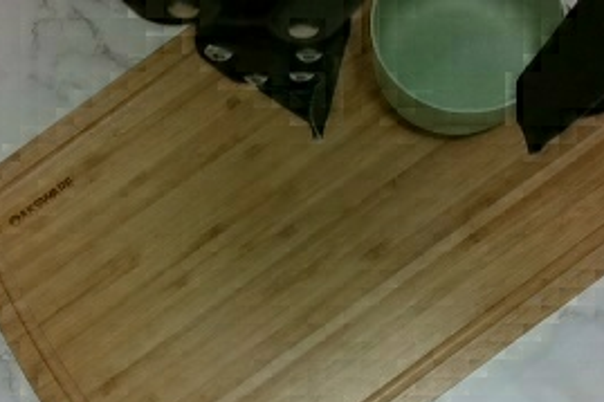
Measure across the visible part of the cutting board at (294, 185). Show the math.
Real size ≈ 30.2 cm
Endpoints: (182, 34), (445, 390)
Apparent size = √((445 − 182)² + (390 − 34)²) = 443 px
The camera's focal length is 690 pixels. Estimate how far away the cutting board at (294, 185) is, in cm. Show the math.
Depth = focal length × real size ÷ apparent size = 690 × 30.2 ÷ 443 = 47.0 cm
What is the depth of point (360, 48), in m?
0.473
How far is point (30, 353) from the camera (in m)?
0.450
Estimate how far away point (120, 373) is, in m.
0.443
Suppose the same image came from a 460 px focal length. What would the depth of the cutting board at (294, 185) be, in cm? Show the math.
Depth = focal length × real size ÷ apparent size = 460 × 30.2 ÷ 443 = 31.4 cm
